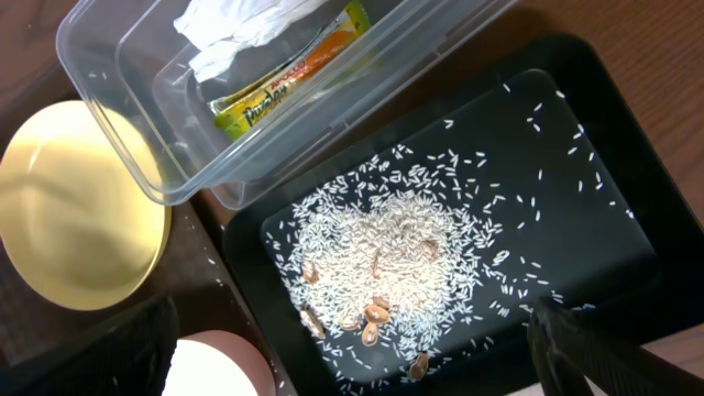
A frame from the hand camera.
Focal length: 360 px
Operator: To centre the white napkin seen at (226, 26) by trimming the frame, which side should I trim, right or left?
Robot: Right
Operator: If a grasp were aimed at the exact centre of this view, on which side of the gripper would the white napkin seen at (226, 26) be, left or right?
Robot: Left
